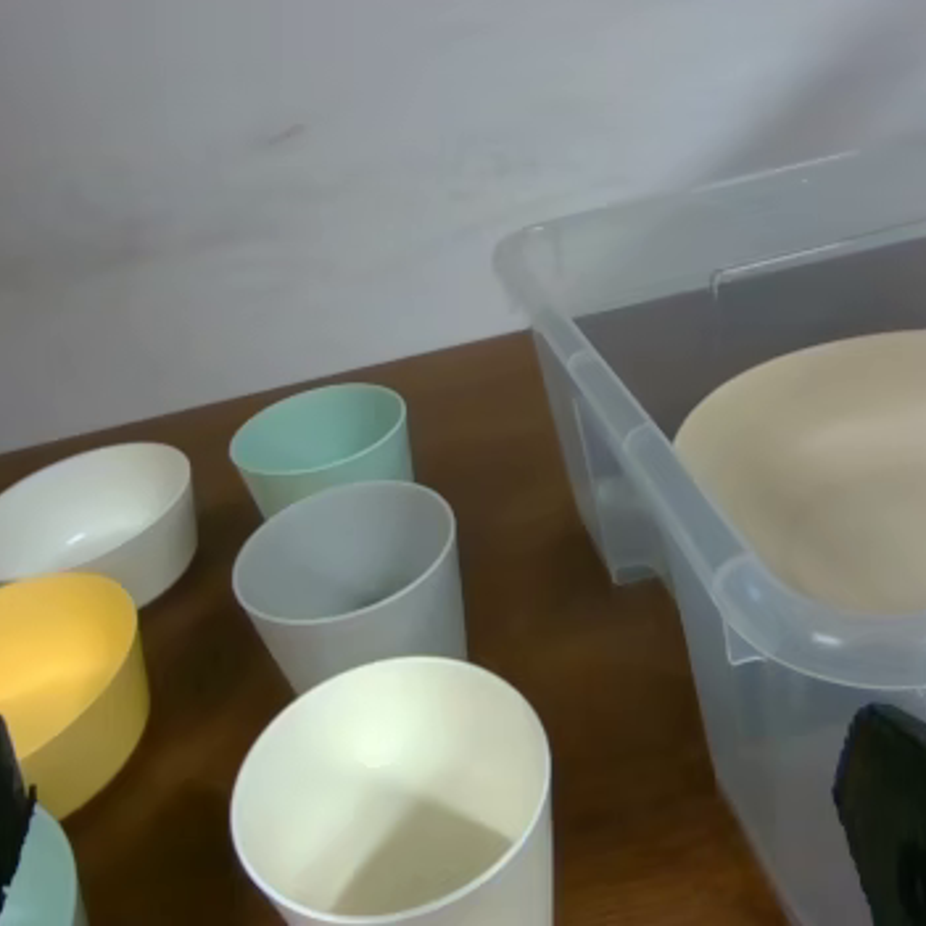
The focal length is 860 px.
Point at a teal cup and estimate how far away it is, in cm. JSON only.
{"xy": [323, 439], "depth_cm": 39.9}
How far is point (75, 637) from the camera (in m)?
0.386
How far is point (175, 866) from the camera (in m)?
0.292
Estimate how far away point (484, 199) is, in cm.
58.3
